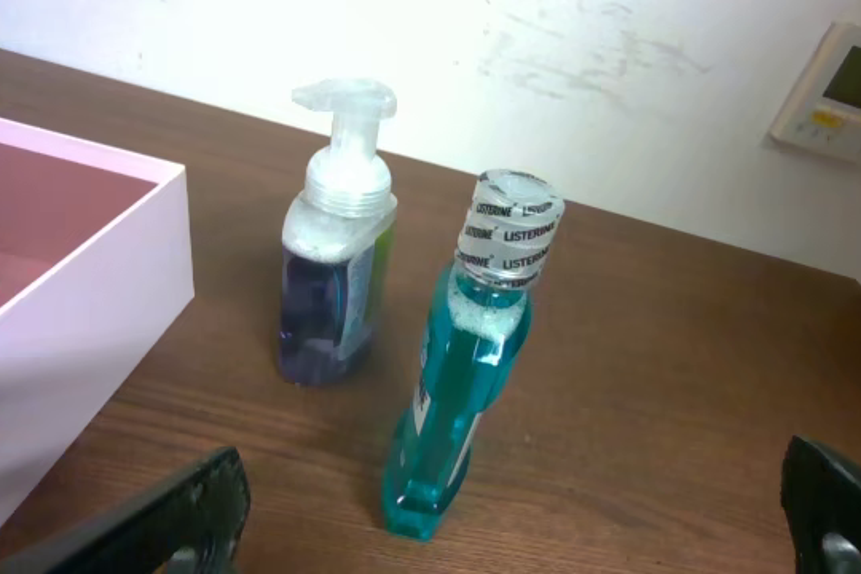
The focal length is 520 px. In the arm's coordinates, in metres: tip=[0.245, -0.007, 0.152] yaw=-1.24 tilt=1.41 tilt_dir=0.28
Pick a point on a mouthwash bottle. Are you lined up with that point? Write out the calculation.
Mouthwash bottle: pixel (479, 313)
Going straight down, the gripper lands: below the image
Error right in the image ≈ 0.002 m
Error up in the image ≈ 0.085 m
Image right, in the arm's axes = (cos(yaw), sin(yaw)) = (cos(-1.24), sin(-1.24)) = (0.325, -0.946)
Image up, in the arm's axes = (-sin(yaw), cos(yaw)) = (0.946, 0.325)
Move = error right * image right + error up * image up = 0.002 * (0.325, -0.946) + 0.085 * (0.946, 0.325) = (0.081, 0.026) m
Target = tip + move = (0.245, -0.007) + (0.081, 0.026) = (0.326, 0.019) m
Distance to move = sqrt(0.081^2 + 0.026^2) = 0.085 m
Lined up (within 0.02 m)? 0.085 >= 0.02, so no
